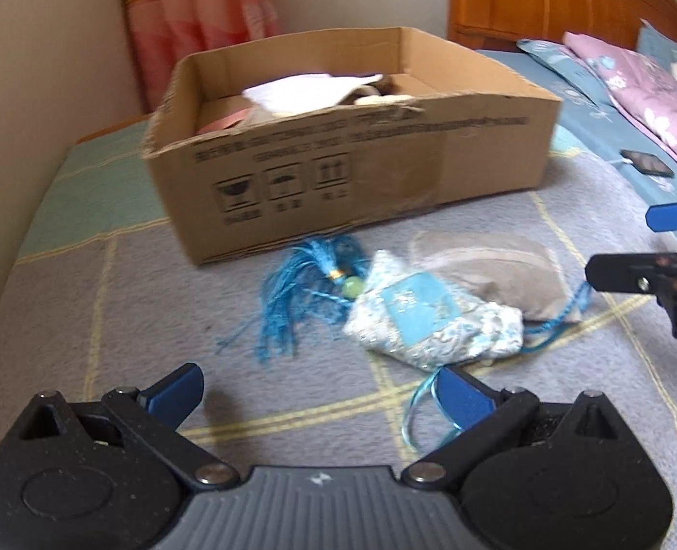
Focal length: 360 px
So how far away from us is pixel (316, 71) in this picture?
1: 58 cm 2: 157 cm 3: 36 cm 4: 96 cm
3: 36 cm
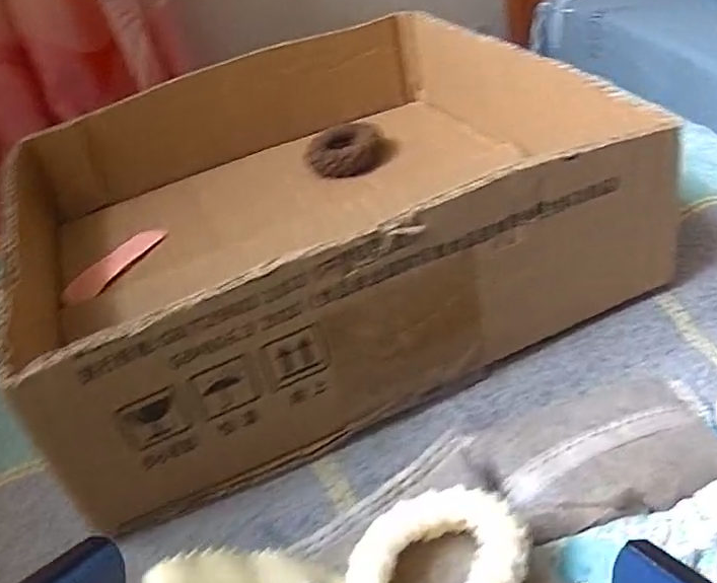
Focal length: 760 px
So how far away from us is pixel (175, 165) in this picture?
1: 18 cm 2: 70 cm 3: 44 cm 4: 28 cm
3: 44 cm
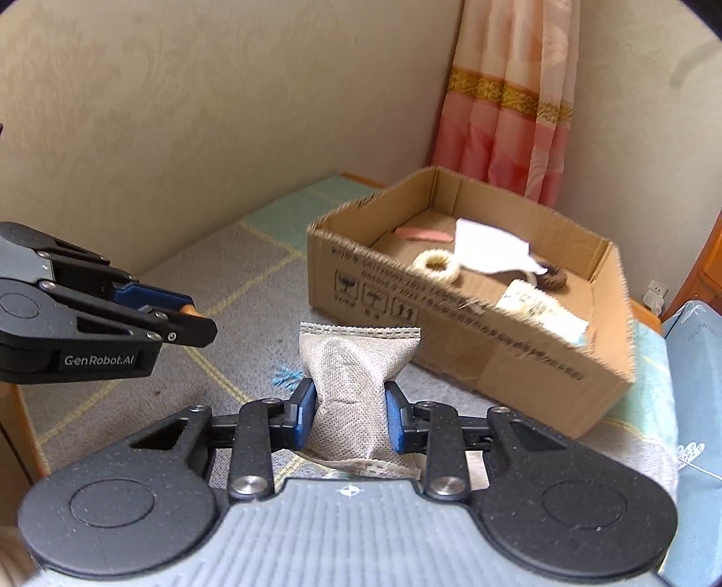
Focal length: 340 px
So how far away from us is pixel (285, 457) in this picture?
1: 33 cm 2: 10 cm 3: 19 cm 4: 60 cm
3: 19 cm
